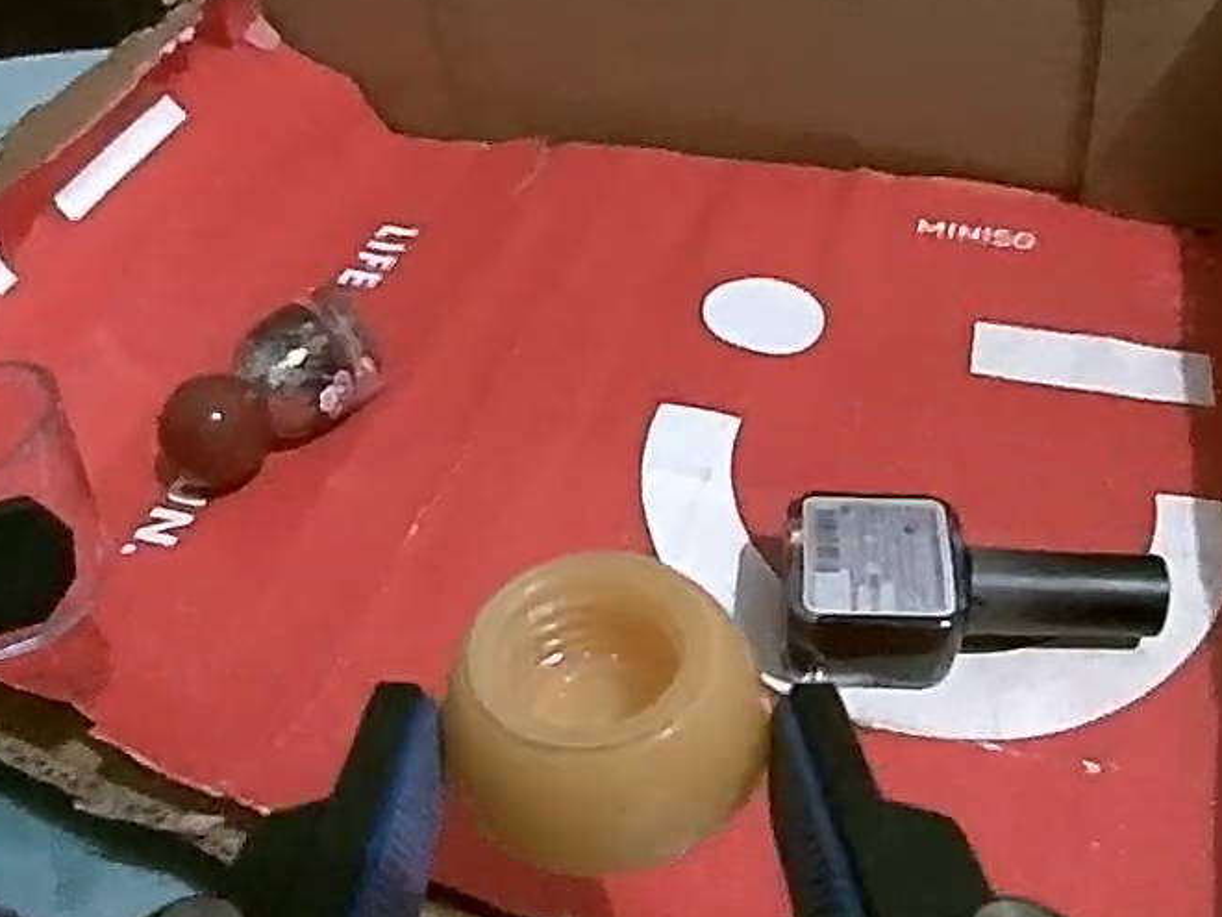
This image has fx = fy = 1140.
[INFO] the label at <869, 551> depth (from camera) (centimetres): 20.6
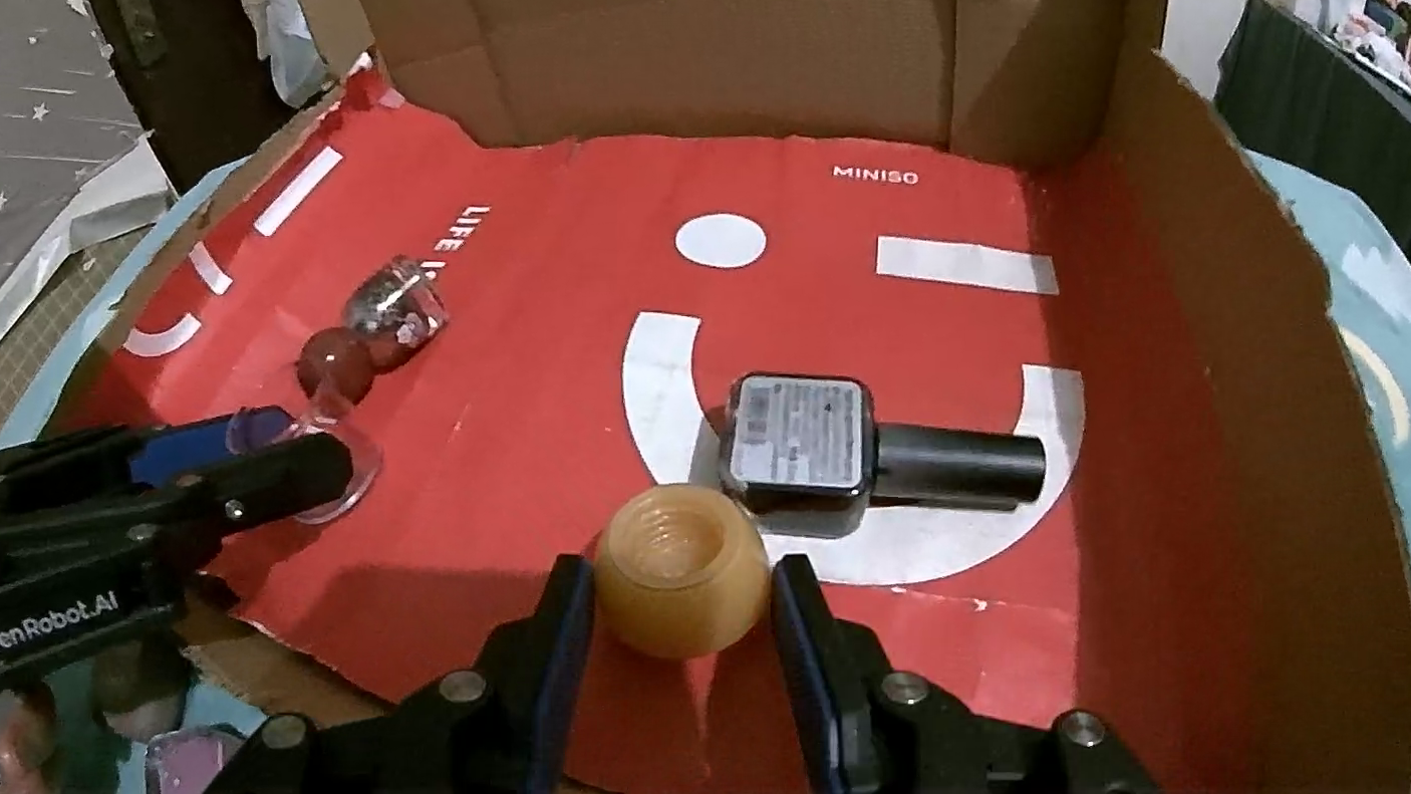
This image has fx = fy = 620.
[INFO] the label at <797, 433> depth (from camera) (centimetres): 13.3
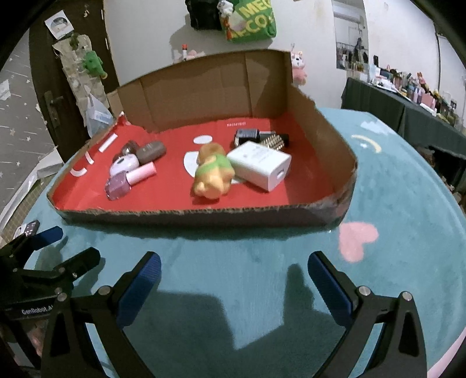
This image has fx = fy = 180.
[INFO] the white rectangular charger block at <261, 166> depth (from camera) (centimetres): 16.8
